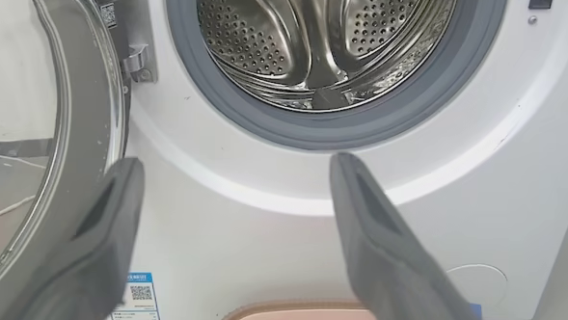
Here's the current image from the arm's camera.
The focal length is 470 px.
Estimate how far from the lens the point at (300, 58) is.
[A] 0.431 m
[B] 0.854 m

[B] 0.854 m

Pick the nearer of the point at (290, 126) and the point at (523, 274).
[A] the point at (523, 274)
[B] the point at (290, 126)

[B] the point at (290, 126)

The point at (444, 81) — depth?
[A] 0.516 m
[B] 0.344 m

[A] 0.516 m

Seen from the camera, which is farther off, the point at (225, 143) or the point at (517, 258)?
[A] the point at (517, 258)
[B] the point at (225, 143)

[A] the point at (517, 258)

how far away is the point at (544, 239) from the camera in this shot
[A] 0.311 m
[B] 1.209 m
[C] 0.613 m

[C] 0.613 m

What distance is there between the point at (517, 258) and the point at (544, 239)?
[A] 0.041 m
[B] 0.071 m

[A] 0.041 m

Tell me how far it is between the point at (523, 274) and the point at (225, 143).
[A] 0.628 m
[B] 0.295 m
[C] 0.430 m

[C] 0.430 m

